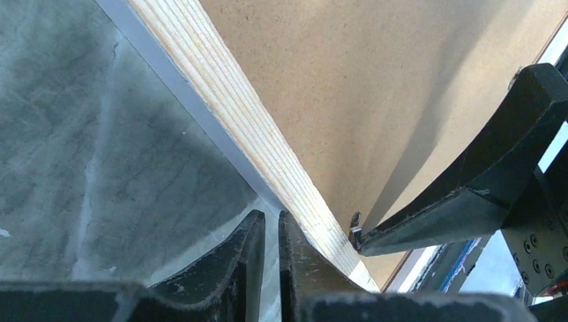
measured depth of the spot at x=519, y=214 - 0.173 m
spatial distance the spot at x=51, y=91 to the spot at x=373, y=115 - 0.132 m
the spot at x=51, y=91 camera depth - 0.097 m
the spot at x=373, y=115 range from camera - 0.181 m
the spot at x=410, y=34 camera depth - 0.180 m
the spot at x=236, y=278 depth from viewpoint - 0.084 m
the spot at x=487, y=153 depth from viewpoint - 0.158 m
